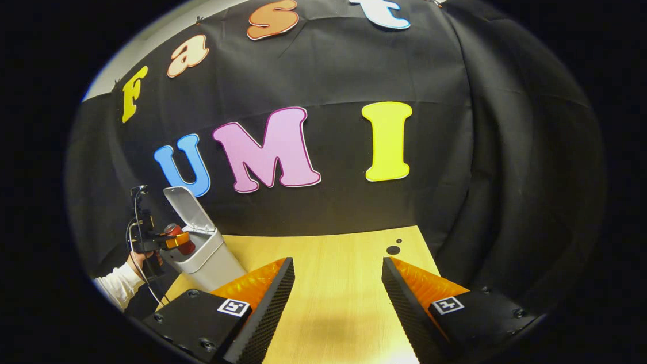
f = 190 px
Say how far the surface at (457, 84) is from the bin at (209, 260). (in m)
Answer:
1.045 m
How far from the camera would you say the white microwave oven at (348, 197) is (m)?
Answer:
I can't spot any white microwave oven.
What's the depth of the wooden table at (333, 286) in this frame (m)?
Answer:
It's 0.513 m away.
